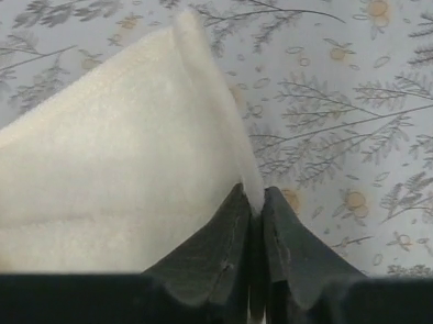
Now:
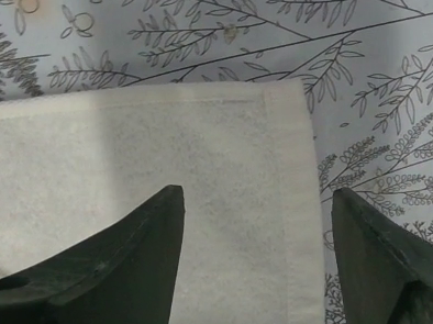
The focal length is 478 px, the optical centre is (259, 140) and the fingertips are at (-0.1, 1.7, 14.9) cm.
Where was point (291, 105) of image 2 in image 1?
[372, 154]
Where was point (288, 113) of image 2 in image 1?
[371, 159]
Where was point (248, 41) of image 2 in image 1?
[346, 118]
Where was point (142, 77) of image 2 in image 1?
[286, 138]
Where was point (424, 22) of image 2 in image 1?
out of view
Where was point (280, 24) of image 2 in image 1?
[364, 109]
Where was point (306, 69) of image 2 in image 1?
[379, 133]
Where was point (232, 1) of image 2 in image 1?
[337, 98]
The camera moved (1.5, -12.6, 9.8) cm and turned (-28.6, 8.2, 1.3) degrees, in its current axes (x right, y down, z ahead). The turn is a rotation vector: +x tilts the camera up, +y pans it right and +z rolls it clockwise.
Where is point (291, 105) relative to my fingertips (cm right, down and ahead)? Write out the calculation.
Same point in image 1: (372, 154)
Lens distortion: small
Corrected for the turn = (372, 154) rotated by (28.6, -8.2, -1.3) degrees = (307, -102)
Parallax in y = -102 - 105 = -207 px
Pixels from centre = -102 - 140 = -242 px
Depth = (focal length × move down - pixels from centre × move ahead) / parallax = (478 × (-12.6) - (-242) × 9.8) / (-207) = (-6022.8 - (-2371.6)) / (-207) = -3651.2 / (-207) = 17.6 cm
Right of the camera = (x - centre x) × depth / focal length = (291 - 259) × 17.6 / 478 = 1.2 cm
Down from the camera = (y - centre y) × depth / focal length = (105 - 140) × 17.6 / 478 = -1.3 cm
From the fingertips = (right, down, depth) - fingertips = (1.2, -1.3, 17.6) - (-0.1, 1.7, 14.9) = (1.3, -3.0, 2.7) cm
Between the fingers? no
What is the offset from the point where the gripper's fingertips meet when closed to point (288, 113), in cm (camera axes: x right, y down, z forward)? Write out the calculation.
Same point in image 1: (371, 159)
Lens distortion: small
Corrected for the turn = (371, 159) rotated by (28.6, -8.2, -1.3) degrees = (305, -96)
Parallax in y = -96 - 113 = -209 px
Pixels from centre = -96 - 140 = -236 px
Depth = (focal length × move down - pixels from centre × move ahead) / parallax = (478 × (-12.6) - (-236) × 9.8) / (-209) = (-6022.8 - (-2312.8)) / (-209) = -3710 / (-209) = 17.8 cm
Right of the camera = (x - centre x) × depth / focal length = (288 - 259) × 17.8 / 478 = 1.1 cm
Down from the camera = (y - centre y) × depth / focal length = (113 - 140) × 17.8 / 478 = -1.0 cm
From the fingertips = (right, down, depth) - fingertips = (1.1, -1.0, 17.8) - (-0.1, 1.7, 14.9) = (1.2, -2.7, 2.9) cm
Between the fingers? no
